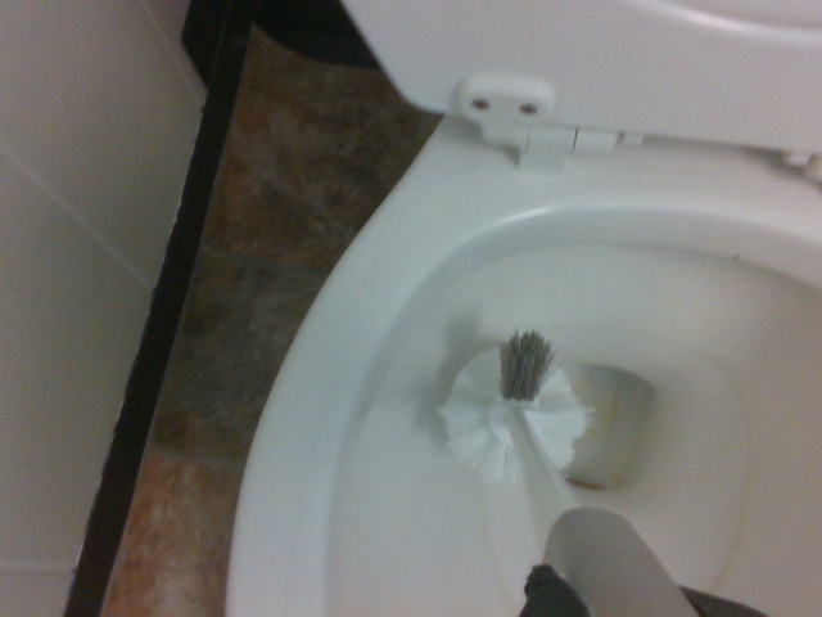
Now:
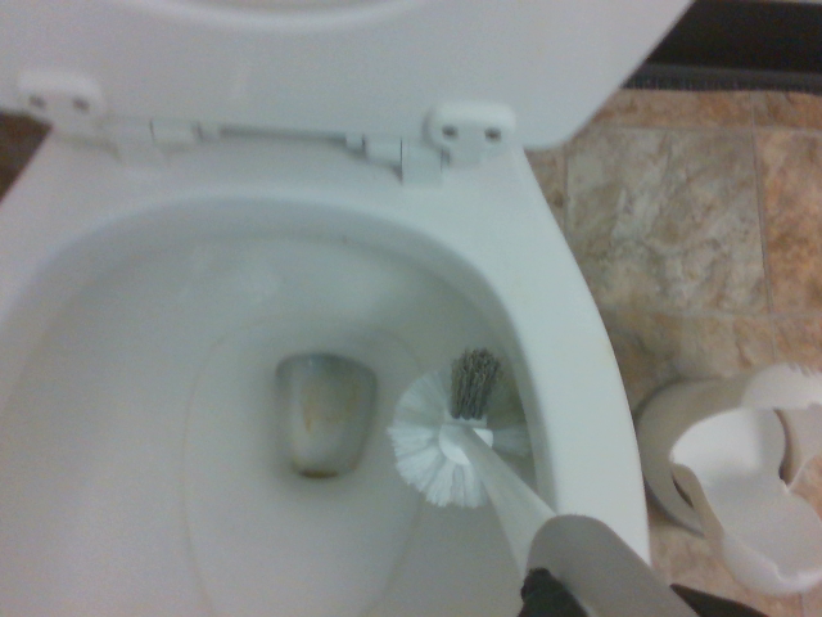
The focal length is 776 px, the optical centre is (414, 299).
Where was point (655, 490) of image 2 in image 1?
out of view
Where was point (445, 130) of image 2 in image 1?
out of view
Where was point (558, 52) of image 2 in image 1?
out of view
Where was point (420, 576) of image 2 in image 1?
out of view
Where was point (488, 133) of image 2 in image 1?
out of view
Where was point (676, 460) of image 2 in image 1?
out of view
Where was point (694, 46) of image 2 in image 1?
out of view
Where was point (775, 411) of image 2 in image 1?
out of view
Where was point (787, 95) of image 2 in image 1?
out of view
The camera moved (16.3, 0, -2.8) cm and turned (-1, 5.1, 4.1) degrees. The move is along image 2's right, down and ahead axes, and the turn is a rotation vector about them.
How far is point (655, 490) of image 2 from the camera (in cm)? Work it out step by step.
Match in image 1: out of view, so can't triangulate
Estimated depth: about 71.3 cm
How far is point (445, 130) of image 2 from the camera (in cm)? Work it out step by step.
Match in image 1: out of view, so can't triangulate
Estimated depth: about 35.3 cm
